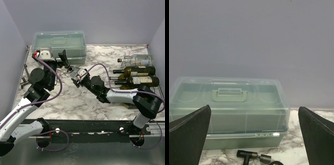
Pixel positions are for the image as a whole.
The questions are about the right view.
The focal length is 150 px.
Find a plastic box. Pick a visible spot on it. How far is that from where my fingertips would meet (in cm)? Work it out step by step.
Where the fingertips would meet: pixel (254, 110), depth: about 14.9 cm
Plastic box: pixel (225, 111), depth: about 45.4 cm
Forward = object depth - fingertip depth = 45.4 - 14.9 = 30.5 cm
Right of the fingertips: about -10.1 cm
Down from the fingertips: about 4.4 cm
Distance = sqrt(forward^2 + right^2 + down^2) = sqrt(30.5^2 + (-10.1)^2 + 4.4^2) = 32.4 cm
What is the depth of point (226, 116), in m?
0.461
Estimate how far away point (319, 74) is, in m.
0.704
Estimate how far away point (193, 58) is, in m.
0.606
